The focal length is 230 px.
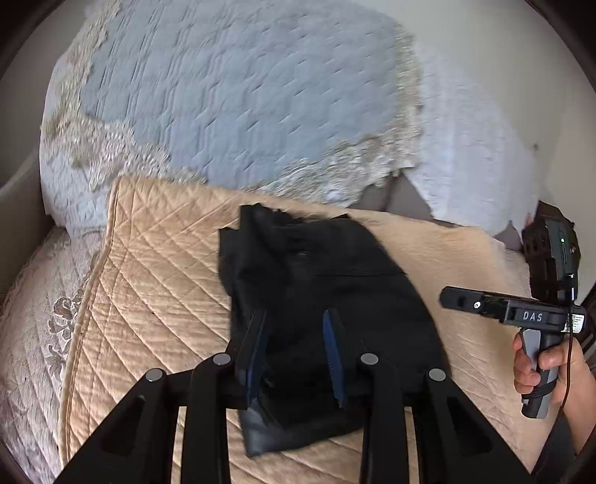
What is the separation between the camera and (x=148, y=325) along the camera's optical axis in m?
0.18

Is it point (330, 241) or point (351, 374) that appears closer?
point (351, 374)

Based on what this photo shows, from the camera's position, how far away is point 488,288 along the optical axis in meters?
0.40

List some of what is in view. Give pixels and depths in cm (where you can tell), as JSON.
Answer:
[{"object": "tan quilted cover", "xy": [149, 283], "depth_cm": 21.4}, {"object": "black garment", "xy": [328, 298], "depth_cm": 20.6}, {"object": "pale embroidered cover", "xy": [34, 309]}]

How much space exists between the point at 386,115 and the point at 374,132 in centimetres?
5.3

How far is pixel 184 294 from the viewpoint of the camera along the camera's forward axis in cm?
22.0

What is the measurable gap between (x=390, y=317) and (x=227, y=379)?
0.18 m

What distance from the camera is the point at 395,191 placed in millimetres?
490

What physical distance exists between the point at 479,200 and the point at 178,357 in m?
0.82

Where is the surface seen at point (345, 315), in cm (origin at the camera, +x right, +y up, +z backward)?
(4.6, -5.5, -19.8)

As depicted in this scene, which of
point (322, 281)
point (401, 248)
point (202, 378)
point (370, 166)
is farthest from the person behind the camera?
point (401, 248)

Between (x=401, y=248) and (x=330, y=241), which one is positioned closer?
(x=330, y=241)

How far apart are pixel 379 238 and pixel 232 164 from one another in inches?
11.80

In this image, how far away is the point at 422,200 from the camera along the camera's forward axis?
47.7cm

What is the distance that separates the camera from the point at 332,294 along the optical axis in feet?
0.69

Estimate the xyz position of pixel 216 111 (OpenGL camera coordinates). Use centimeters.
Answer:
(-11.4, 20.7, -27.0)

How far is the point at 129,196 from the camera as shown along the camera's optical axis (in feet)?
0.77

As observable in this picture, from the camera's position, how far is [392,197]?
0.50 meters
